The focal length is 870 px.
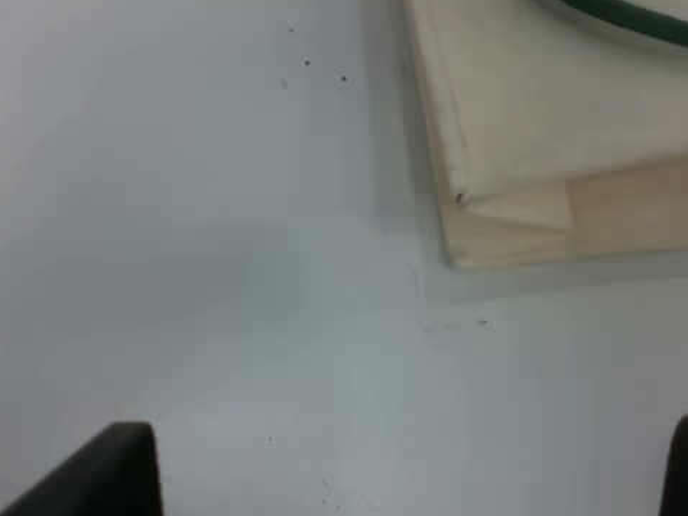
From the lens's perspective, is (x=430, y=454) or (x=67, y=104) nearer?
(x=430, y=454)

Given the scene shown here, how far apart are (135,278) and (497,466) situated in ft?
0.60

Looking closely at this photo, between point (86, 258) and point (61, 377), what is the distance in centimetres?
6.0

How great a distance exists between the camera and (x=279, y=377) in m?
0.38

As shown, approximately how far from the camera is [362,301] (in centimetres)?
39.5

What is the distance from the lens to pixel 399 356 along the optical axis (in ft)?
1.25

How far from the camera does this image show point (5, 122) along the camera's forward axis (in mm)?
461

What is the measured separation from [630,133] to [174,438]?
0.744 feet

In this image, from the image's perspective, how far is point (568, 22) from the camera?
394 mm

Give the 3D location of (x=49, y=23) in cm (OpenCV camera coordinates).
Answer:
(-16.1, -12.9, 49.6)

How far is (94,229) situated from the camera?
42.3 cm

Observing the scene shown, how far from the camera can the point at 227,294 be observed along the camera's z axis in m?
0.40

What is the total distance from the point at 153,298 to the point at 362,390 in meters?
0.10

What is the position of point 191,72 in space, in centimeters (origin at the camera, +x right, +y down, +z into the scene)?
(-8.1, -9.8, 47.3)

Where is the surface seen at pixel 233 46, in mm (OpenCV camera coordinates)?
(-60, -114, 482)

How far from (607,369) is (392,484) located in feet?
0.34

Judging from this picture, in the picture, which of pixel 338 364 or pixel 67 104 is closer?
pixel 338 364

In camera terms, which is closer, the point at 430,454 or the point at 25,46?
the point at 430,454

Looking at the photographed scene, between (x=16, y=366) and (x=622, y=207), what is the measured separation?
0.28 meters

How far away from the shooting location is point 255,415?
1.210ft

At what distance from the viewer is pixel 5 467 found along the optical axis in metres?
0.36
